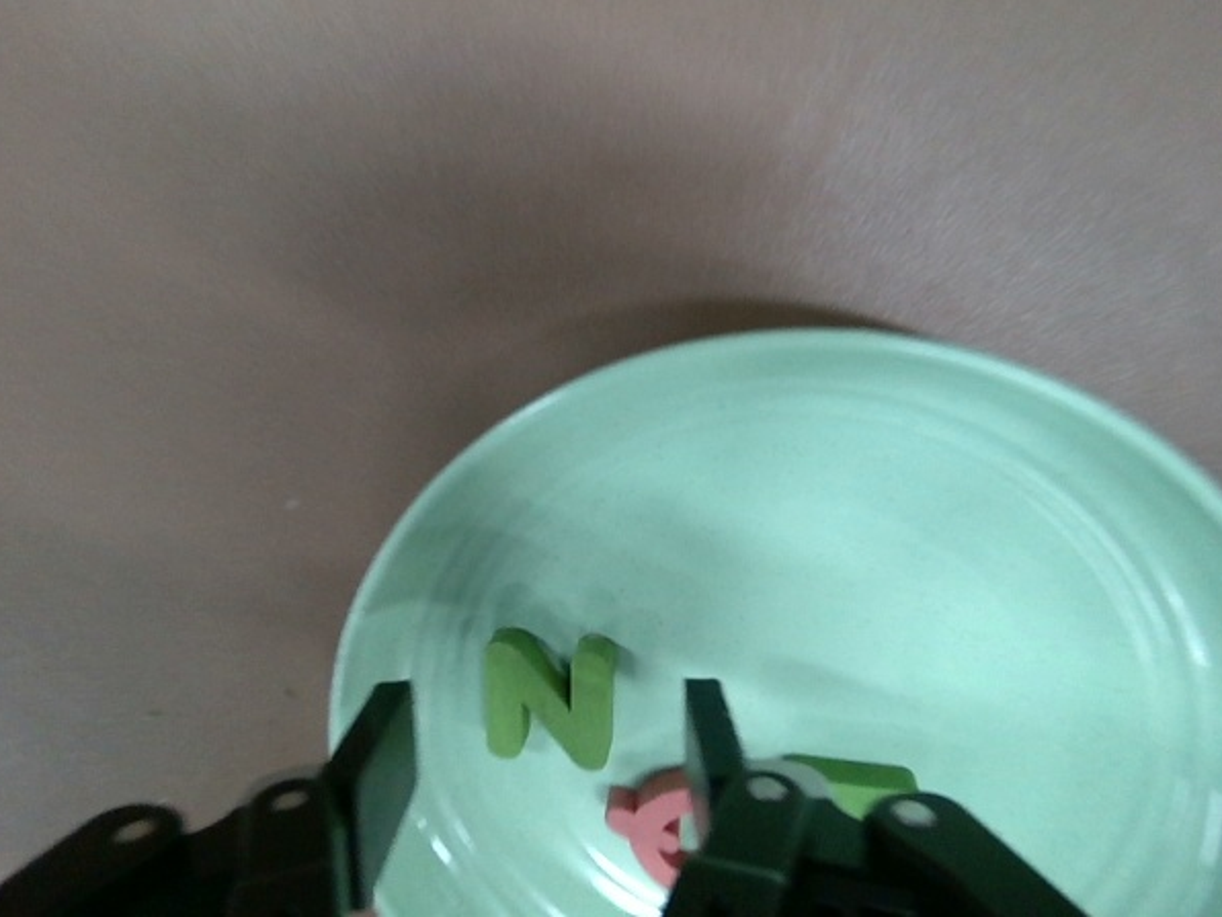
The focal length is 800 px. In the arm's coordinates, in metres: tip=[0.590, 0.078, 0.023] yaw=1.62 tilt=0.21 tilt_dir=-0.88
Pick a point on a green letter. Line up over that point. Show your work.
Green letter: at (548, 698)
Spot straight below the gripper: (563, 674)
Gap right in the picture ≈ -0.003 m
Gap up in the picture ≈ -0.006 m
Picture right, in the arm's axes = (cos(yaw), sin(yaw)) = (cos(1.62), sin(1.62)) = (-0.049, 0.999)
Picture up, in the arm's axes = (-sin(yaw), cos(yaw)) = (-0.999, -0.049)
Move = gap right * picture right + gap up * picture up = -0.003 * (-0.049, 0.999) + (-0.006) * (-0.999, -0.049) = (0.006, -0.003) m
Goal = tip + move = (0.590, 0.078) + (0.006, -0.003) = (0.596, 0.075) m
Length of the move = sqrt(0.006^2 + (-0.003)^2) = 0.007 m
Lined up already (within 0.02 m)? 0.007 < 0.02, so yes
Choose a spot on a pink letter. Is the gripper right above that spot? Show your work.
Pink letter: at (657, 827)
Spot straight below the gripper: (563, 674)
Gap right in the picture ≈ 0.022 m
Gap up in the picture ≈ -0.040 m
Picture right, in the arm's axes = (cos(yaw), sin(yaw)) = (cos(1.62), sin(1.62)) = (-0.049, 0.999)
Picture up, in the arm's axes = (-sin(yaw), cos(yaw)) = (-0.999, -0.049)
Move = gap right * picture right + gap up * picture up = 0.022 * (-0.049, 0.999) + (-0.040) * (-0.999, -0.049) = (0.039, 0.024) m
Goal = tip + move = (0.590, 0.078) + (0.039, 0.024) = (0.629, 0.102) m
Length of the move = sqrt(0.039^2 + 0.024^2) = 0.046 m
Lined up (within 0.02 m)? 0.046 >= 0.02, so no
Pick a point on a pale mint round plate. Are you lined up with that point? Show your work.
Pale mint round plate: at (923, 550)
Spot straight below the gripper: (563, 674)
Gap right in the picture ≈ 0.077 m
Gap up in the picture ≈ 0.032 m
Picture right, in the arm's axes = (cos(yaw), sin(yaw)) = (cos(1.62), sin(1.62)) = (-0.049, 0.999)
Picture up, in the arm's axes = (-sin(yaw), cos(yaw)) = (-0.999, -0.049)
Move = gap right * picture right + gap up * picture up = 0.077 * (-0.049, 0.999) + 0.032 * (-0.999, -0.049) = (-0.036, 0.075) m
Goal = tip + move = (0.590, 0.078) + (-0.036, 0.075) = (0.554, 0.153) m
Length of the move = sqrt((-0.036)^2 + 0.075^2) = 0.083 m
Lined up (within 0.02 m)? 0.083 >= 0.02, so no
